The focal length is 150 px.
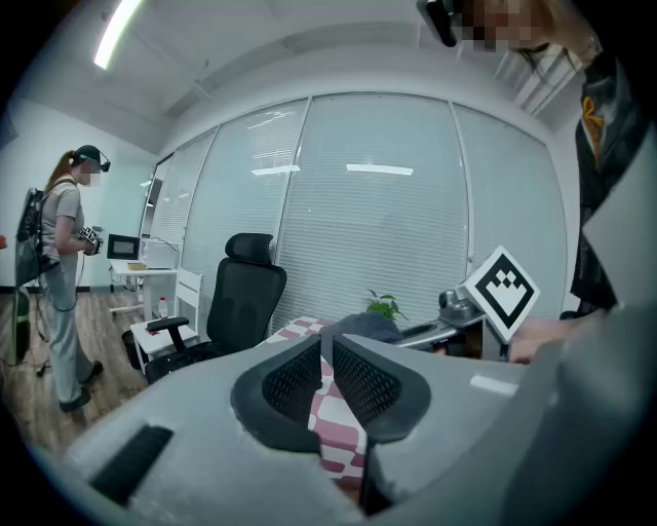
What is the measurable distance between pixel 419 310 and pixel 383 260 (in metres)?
0.33

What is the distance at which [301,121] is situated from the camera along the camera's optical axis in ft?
3.11

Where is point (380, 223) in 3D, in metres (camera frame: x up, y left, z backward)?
(0.203, -0.277, -0.803)

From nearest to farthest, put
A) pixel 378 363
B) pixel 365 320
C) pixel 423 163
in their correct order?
pixel 378 363, pixel 365 320, pixel 423 163

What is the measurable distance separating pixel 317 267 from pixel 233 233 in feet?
2.22

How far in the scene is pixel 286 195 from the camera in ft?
3.02

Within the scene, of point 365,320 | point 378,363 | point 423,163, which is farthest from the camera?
point 423,163

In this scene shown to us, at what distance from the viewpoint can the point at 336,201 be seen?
864 mm

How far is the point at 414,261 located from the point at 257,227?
96.7cm

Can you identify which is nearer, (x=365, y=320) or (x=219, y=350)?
(x=365, y=320)

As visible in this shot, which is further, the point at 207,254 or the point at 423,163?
the point at 207,254

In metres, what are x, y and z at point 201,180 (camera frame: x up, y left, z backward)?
(0.776, 1.222, -1.140)

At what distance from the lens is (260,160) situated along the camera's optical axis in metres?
0.99

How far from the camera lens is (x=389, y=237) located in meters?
0.79

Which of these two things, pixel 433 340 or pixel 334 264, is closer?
pixel 433 340

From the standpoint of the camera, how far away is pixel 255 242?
81.2cm

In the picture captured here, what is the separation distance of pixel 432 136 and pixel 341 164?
2.159 ft

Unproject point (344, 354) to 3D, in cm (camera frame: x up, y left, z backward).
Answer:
(-6.1, -1.0, -9.1)

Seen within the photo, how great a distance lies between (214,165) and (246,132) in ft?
1.43

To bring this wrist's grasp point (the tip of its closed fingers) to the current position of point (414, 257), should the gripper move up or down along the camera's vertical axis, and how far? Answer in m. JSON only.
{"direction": "up", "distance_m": 0.072}

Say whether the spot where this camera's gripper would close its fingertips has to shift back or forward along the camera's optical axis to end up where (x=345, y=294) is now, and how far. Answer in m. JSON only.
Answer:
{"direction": "forward", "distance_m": 0.716}

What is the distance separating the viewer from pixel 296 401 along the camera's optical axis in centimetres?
7.2

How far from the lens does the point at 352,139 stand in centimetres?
86.0

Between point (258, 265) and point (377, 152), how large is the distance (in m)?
0.98

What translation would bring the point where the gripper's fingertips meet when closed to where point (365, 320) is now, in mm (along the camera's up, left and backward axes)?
(-13, -33, -54)

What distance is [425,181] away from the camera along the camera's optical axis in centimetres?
75.0

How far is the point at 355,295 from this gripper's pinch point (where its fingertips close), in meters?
0.73
